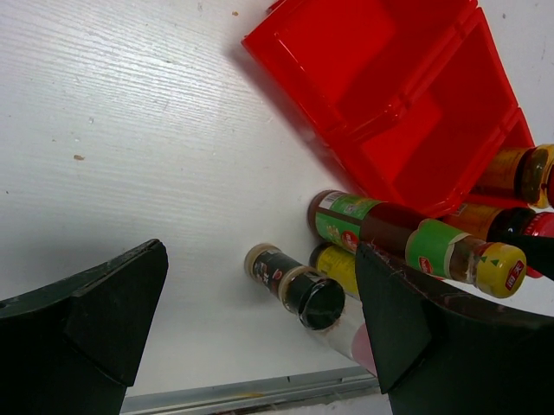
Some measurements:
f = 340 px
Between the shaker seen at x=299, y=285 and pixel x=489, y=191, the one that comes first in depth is the shaker seen at x=299, y=285.
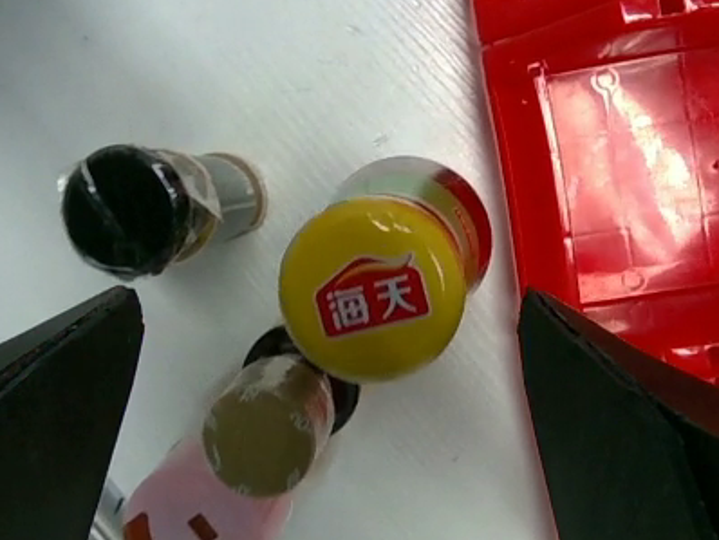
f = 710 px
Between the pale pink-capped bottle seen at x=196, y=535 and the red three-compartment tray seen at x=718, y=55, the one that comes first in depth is the pale pink-capped bottle.
